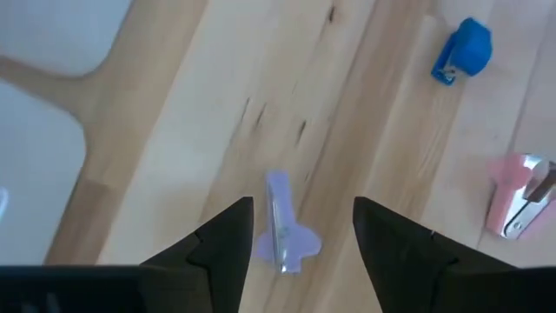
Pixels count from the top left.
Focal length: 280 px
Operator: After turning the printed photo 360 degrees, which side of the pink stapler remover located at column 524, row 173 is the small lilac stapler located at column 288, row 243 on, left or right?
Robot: left
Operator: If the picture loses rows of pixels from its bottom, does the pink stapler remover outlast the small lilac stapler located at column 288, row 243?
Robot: yes
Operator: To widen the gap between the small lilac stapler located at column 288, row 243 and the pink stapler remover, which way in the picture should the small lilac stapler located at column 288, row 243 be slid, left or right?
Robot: left
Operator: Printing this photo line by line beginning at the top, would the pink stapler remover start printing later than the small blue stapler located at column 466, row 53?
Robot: yes
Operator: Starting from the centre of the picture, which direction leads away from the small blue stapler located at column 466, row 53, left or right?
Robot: left
